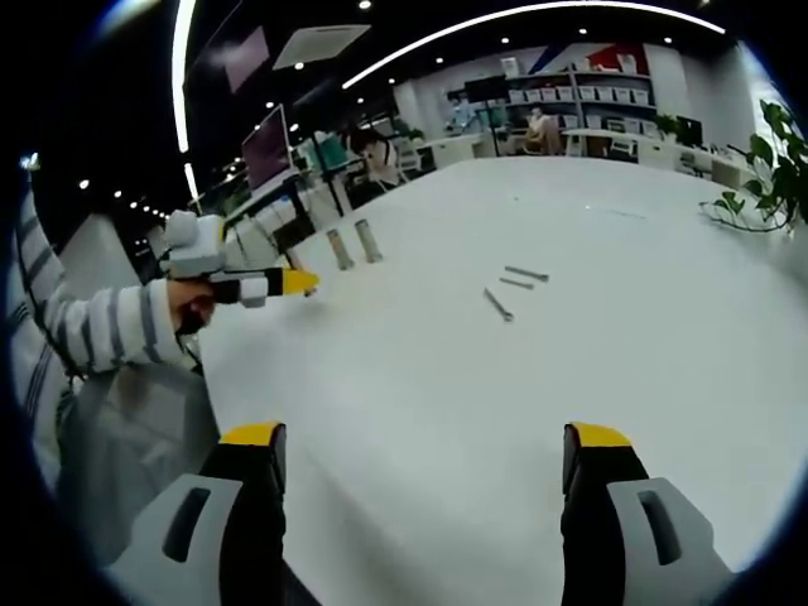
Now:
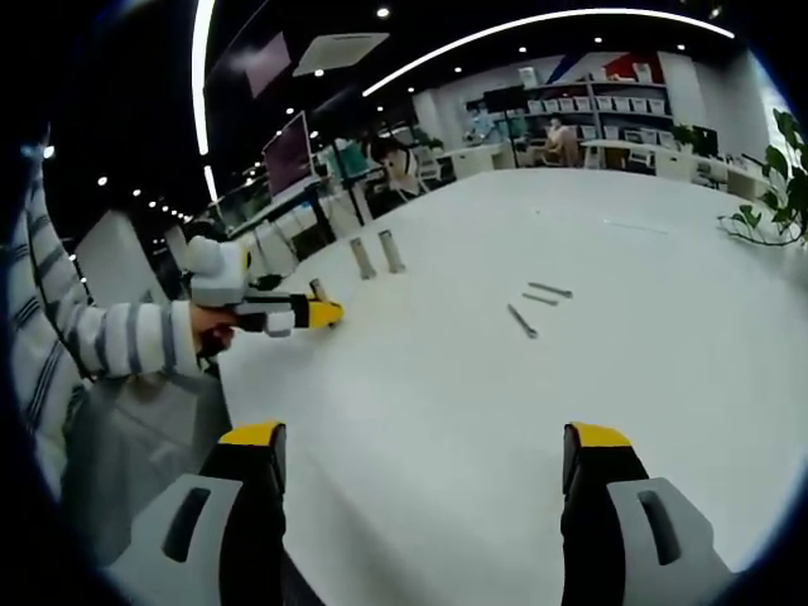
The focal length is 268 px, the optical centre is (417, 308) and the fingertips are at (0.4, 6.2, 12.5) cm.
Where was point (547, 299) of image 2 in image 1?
[524, 283]
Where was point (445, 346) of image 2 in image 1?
[422, 332]
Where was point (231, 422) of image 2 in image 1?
[216, 418]
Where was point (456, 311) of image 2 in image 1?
[433, 297]
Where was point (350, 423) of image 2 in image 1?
[334, 411]
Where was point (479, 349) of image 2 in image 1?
[455, 334]
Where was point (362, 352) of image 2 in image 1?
[343, 341]
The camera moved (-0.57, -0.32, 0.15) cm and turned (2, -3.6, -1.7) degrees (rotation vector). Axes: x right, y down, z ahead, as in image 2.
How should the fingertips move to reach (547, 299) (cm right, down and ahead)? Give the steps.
Same point in image 1: (524, 283)
Lens distortion: small
Without the rotation = (524, 283) rotated by (-2, 3.6, 1.7) degrees = (544, 295)
Disparity in y = 295 − 299 = -4 px, too small to triangulate
Estimated depth ≈ 25.1 cm
Right of the camera ≈ 13.3 cm
Down from the camera ≈ -0.9 cm
From the fingertips = (right, down, depth) − fingertips = (13.3, -0.9, 25.1) − (0.4, 6.2, 12.5) = (12.9, -7.1, 12.6) cm
If I closed now, would that point be between the fingertips? no
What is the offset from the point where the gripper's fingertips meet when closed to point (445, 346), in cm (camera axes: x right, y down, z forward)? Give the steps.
Same point in image 1: (422, 332)
Lens distortion: small
Without the rotation = (422, 332) rotated by (-2, 3.6, 1.7) degrees = (438, 342)
Disparity in x = 438 − 445 = -7 px, too small to triangulate
Estimated depth ≈ 24.2 cm
Right of the camera = (x − centre x) × depth / focal length = (445 − 417) × 24.2 / 268 = 2.5 cm
Down from the camera = (y − centre y) × depth / focal length = (346 − 308) × 24.2 / 268 = 3.4 cm
From the fingertips = (right, down, depth) − fingertips = (2.5, 3.4, 24.2) − (0.4, 6.2, 12.5) = (2.1, -2.8, 11.7) cm
If I closed now, would that point be between the fingertips? no
